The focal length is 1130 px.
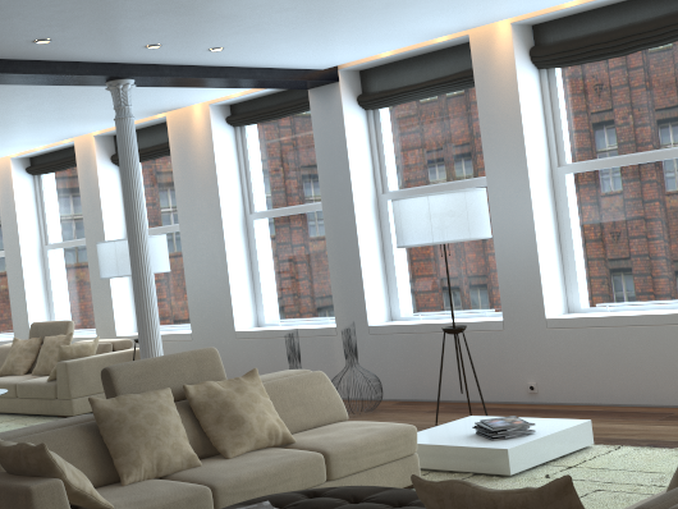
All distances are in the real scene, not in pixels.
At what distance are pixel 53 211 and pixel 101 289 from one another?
69.5 inches

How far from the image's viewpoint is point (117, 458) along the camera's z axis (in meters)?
5.54

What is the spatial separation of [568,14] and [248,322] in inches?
180

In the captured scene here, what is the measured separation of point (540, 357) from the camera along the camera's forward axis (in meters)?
9.12

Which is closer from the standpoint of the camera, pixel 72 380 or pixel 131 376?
pixel 131 376

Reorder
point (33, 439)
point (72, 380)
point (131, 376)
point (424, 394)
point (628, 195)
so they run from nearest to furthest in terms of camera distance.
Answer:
1. point (33, 439)
2. point (131, 376)
3. point (628, 195)
4. point (424, 394)
5. point (72, 380)

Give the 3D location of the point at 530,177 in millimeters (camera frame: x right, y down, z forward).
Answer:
(1483, -606, 9054)

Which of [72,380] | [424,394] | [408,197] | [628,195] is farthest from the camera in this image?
[72,380]

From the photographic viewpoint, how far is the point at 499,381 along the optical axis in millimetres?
9395

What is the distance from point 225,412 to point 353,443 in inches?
28.0

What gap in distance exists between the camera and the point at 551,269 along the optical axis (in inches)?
361

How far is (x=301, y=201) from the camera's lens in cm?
1123

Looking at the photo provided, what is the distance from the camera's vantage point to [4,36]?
7.00m

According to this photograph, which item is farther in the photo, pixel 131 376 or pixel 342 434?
pixel 342 434

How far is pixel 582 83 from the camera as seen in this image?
908 centimetres

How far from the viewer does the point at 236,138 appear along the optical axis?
1172 centimetres

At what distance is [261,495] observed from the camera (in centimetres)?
562

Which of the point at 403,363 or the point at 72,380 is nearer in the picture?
the point at 403,363

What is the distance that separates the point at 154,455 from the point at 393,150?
17.5 ft

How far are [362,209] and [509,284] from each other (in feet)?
5.64

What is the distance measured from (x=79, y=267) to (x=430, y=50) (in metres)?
5.96

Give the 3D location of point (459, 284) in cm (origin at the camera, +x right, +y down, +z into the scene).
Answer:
(104, 26, 999)

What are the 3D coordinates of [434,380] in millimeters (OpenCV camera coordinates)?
(805, 1077, 9847)
